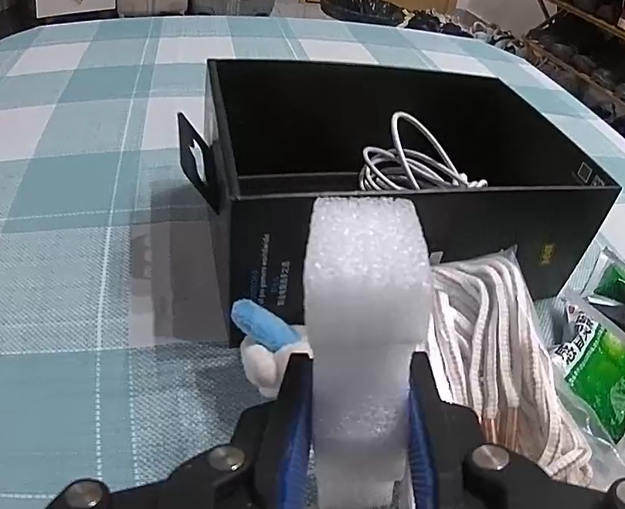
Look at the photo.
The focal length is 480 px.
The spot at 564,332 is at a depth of 20.8 centimeters.
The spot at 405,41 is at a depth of 53.5 centimeters.
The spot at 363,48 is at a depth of 49.0 centimeters.
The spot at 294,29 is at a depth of 50.7 centimeters.
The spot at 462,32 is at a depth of 180.0 centimeters.
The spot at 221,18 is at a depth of 50.9 centimeters.
